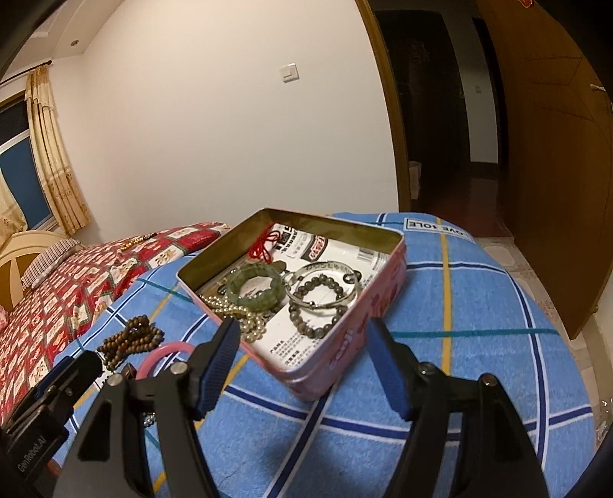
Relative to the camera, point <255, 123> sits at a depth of 1.106 m.
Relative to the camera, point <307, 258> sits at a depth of 0.265 m.
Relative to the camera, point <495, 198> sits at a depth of 1.487 m.
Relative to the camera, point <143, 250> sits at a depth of 0.468 m.
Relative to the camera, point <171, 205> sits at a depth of 1.608 m.
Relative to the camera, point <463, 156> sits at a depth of 2.031 m.
